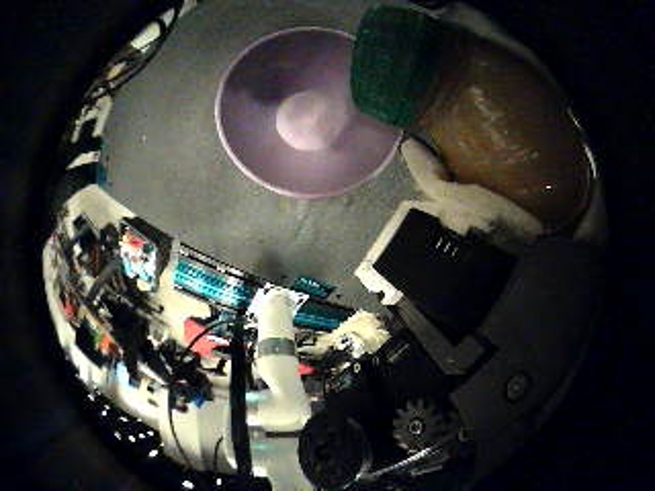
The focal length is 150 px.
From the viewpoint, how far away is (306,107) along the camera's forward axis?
0.154 metres

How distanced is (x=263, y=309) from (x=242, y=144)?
1.303 feet

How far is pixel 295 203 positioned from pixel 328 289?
0.185 meters

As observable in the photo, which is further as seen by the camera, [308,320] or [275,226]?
[308,320]

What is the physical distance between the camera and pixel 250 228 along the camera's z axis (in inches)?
8.71

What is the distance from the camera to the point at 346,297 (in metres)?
0.333

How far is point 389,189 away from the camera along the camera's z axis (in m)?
0.232

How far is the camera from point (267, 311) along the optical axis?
1.237 feet

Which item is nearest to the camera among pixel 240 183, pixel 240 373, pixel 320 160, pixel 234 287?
pixel 320 160

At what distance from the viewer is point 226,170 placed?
0.580ft

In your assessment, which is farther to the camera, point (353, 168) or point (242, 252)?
point (242, 252)

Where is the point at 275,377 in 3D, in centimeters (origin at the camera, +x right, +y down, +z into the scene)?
(-9.8, 27.6, 24.6)

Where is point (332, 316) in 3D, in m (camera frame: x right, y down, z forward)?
(0.034, 0.272, 0.543)

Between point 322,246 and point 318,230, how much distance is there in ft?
0.101

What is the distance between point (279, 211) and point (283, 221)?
17mm

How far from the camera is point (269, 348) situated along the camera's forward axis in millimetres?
294

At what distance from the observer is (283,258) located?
0.842ft

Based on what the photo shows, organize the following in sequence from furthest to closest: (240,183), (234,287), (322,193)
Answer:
(234,287) > (240,183) > (322,193)

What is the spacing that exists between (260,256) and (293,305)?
0.261 metres

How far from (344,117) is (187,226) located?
27.4 centimetres

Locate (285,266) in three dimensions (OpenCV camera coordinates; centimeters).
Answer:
(-6.5, 4.3, 26.6)

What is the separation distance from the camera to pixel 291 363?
28.5 centimetres

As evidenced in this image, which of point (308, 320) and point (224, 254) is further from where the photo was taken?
point (308, 320)
